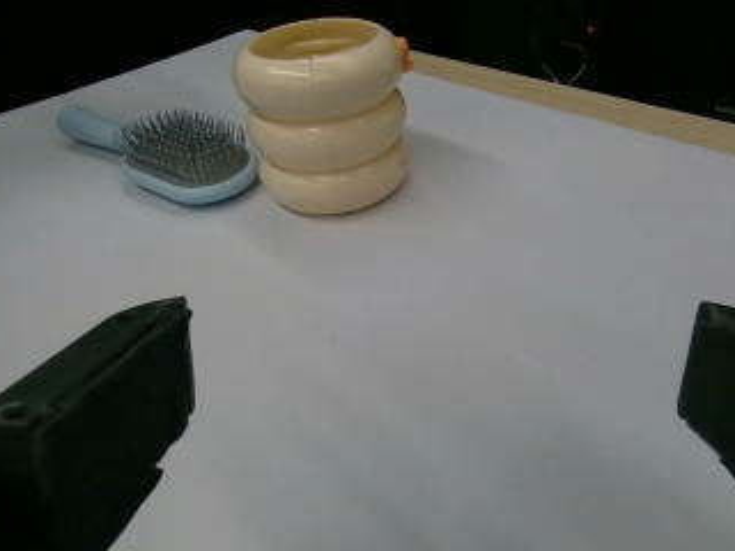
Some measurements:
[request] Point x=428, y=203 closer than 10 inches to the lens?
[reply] no
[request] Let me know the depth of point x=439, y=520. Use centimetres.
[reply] 18
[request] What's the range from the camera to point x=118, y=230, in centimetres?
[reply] 35
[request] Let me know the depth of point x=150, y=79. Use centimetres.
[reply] 58
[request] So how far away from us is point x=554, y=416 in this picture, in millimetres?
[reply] 203
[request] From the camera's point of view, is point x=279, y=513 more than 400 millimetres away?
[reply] no
